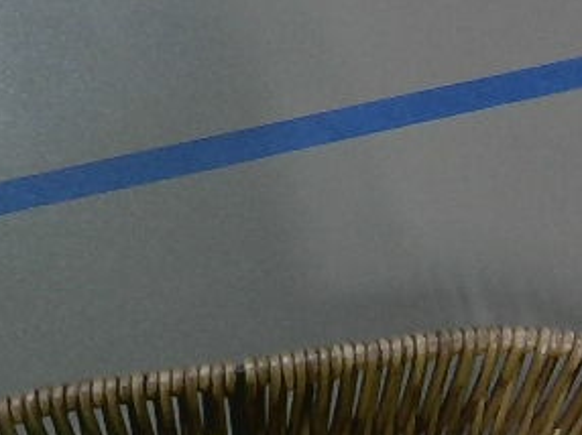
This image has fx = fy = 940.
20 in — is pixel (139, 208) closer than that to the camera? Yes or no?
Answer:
yes
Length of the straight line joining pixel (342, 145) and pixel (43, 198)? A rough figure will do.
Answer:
about 4 in
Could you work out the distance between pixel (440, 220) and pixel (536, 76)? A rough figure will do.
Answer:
about 2 in
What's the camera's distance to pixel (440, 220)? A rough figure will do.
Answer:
about 12 in
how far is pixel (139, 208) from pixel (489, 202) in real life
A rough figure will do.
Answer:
about 4 in
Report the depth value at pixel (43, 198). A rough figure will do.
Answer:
about 11 in
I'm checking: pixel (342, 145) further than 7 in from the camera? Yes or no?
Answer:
yes
